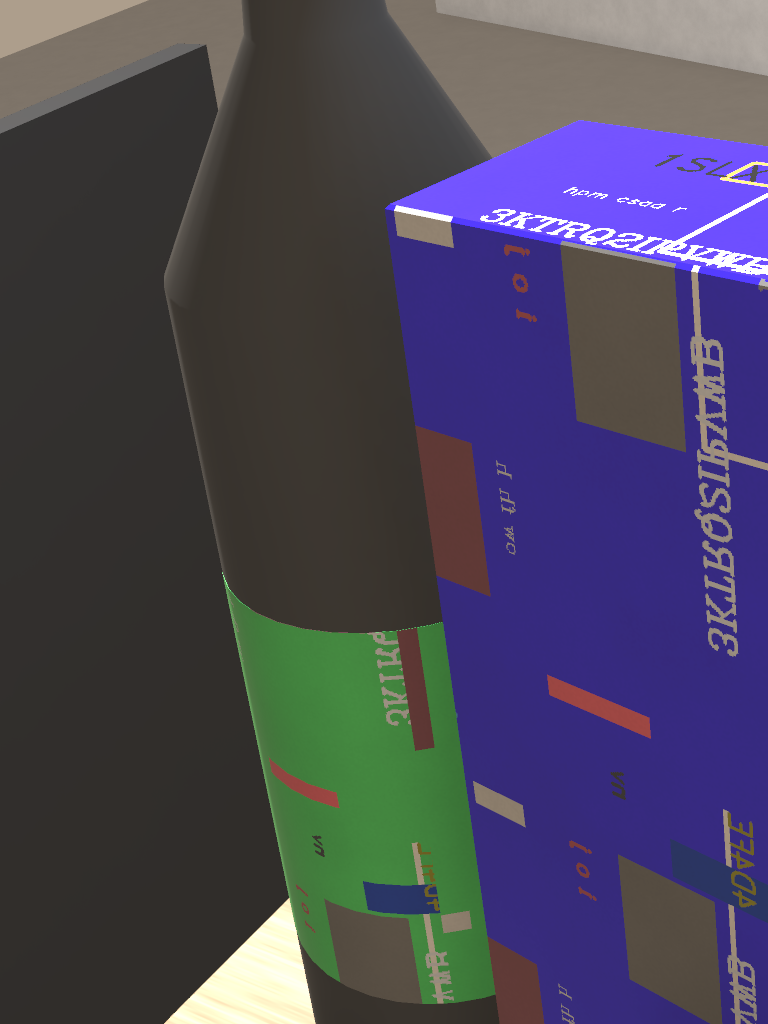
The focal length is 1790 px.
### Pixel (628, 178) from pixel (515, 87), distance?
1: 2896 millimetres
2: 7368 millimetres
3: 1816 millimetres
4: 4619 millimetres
4

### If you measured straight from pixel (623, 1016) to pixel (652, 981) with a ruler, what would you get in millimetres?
18 millimetres

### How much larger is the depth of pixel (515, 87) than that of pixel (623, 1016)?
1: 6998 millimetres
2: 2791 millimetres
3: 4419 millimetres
3

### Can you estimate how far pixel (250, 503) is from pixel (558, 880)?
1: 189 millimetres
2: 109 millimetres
2

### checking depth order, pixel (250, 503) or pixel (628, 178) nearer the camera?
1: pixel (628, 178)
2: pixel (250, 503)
1

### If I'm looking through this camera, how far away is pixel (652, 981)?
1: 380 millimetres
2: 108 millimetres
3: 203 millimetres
1

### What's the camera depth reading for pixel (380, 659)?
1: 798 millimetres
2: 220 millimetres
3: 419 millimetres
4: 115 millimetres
3

